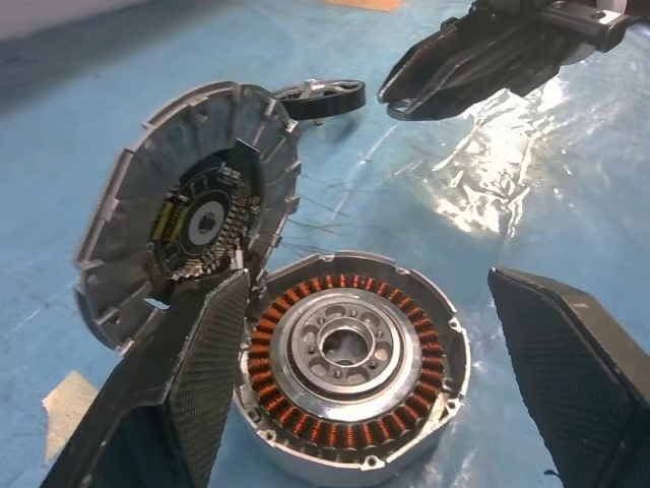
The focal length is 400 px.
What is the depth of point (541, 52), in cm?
19.6
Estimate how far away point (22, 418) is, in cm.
17.2
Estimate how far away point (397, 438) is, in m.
0.140
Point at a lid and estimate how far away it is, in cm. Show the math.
Location: (197, 200)
Edges: (120, 351), (256, 86)
Size in the image = sqrt((256 - 120)**2 + (351 - 86)**2) = 298 px
Real size ~ 8.6 cm
Depth = focal length * real size / size in the image = 400 * 8.6 / 298 = 11.5 cm
